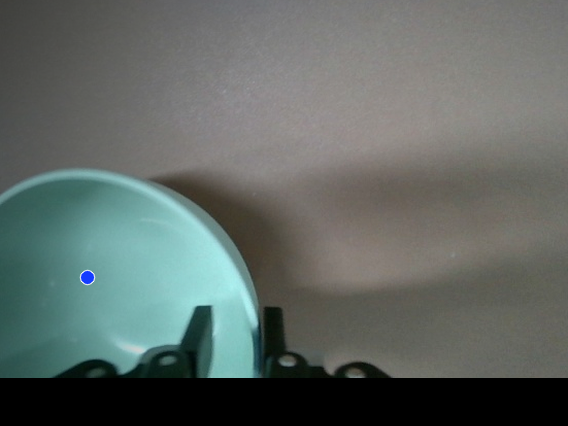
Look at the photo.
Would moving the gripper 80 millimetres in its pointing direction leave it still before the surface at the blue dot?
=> No.
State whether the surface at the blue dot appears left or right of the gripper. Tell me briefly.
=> Easy: left.
